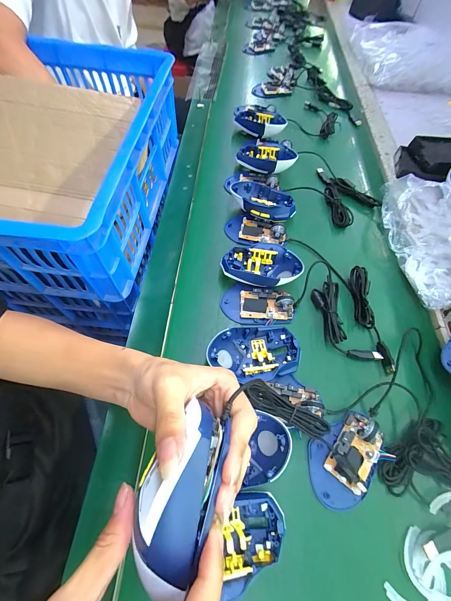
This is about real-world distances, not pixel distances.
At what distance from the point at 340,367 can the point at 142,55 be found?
0.653 metres

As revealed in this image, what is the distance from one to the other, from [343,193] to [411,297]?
0.237 meters

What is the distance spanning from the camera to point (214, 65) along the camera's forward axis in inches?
29.80

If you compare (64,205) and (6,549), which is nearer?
(6,549)

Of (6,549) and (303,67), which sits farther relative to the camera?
(303,67)

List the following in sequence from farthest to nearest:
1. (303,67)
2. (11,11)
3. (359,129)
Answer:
(303,67)
(359,129)
(11,11)

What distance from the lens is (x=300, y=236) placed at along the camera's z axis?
48.3 centimetres

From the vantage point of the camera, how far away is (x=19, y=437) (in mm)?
308

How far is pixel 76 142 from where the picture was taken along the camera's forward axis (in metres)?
0.447

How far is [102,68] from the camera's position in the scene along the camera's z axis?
516 millimetres

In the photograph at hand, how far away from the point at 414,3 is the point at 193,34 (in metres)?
0.885

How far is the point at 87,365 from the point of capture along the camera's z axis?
0.262 m

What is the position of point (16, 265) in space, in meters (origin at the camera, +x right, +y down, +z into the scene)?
(-0.282, -0.047, 0.359)

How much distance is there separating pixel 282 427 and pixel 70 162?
51.7 cm

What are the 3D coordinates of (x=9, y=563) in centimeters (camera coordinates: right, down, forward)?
(-22.8, 27.8, 28.1)

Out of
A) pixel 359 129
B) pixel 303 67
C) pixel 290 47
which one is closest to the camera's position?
pixel 359 129

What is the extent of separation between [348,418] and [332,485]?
75 mm

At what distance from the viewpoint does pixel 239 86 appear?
0.713m

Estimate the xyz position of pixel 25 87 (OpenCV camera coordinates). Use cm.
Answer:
(-33.0, -35.3, 44.0)

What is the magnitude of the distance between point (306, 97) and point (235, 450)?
875 mm

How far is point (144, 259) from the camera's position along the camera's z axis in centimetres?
52.0

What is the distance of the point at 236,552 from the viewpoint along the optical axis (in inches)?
10.25

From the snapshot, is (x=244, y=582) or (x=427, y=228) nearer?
(x=244, y=582)
